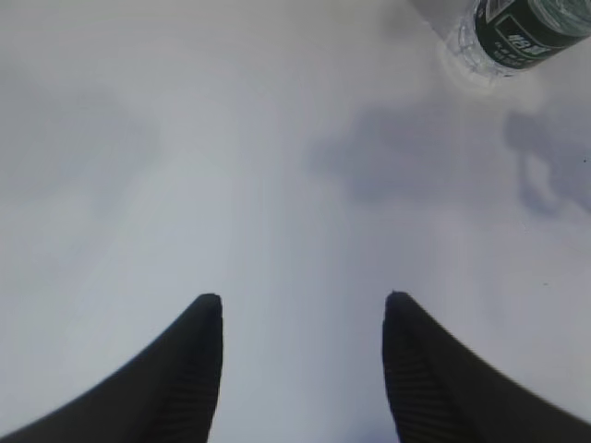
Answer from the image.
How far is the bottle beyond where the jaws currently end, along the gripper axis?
19.3cm more.
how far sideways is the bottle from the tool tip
From here, 12.1cm right.
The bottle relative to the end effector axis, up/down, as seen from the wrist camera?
Around 6.9cm up, I think.
